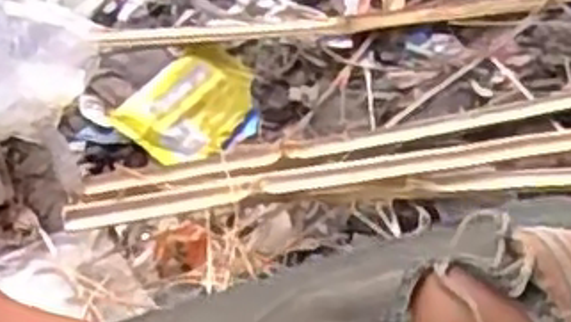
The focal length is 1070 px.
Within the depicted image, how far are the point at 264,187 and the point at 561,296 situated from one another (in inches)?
22.61

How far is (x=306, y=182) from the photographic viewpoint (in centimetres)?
98.9

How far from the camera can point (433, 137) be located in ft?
3.405

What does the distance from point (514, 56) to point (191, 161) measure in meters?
0.362

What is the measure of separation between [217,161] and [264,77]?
0.419 ft

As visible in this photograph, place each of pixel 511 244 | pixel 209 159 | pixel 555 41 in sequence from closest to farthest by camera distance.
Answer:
pixel 511 244 < pixel 209 159 < pixel 555 41

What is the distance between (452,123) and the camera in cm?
106.6

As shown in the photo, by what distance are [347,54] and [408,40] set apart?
6.8 centimetres

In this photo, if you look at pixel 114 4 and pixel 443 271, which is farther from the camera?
pixel 114 4

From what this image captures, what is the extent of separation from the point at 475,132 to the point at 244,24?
275 millimetres

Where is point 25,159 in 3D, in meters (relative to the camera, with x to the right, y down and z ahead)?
(-0.251, -0.002, 1.030)

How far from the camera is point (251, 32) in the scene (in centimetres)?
113.5

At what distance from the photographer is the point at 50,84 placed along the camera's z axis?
1.043 meters

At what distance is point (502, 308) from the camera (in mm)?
418

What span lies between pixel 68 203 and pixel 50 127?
89 mm

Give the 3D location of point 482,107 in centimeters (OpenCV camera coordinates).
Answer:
(20.1, -5.4, 108.5)

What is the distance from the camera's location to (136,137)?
1039mm

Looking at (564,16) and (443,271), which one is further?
(564,16)

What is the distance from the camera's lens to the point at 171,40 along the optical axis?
1.115 meters

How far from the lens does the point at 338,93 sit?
3.593ft

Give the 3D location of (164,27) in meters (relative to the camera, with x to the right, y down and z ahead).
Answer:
(-0.129, -0.143, 1.135)

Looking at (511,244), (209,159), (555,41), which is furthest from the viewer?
(555,41)

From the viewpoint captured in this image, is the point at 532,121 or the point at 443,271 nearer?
the point at 443,271
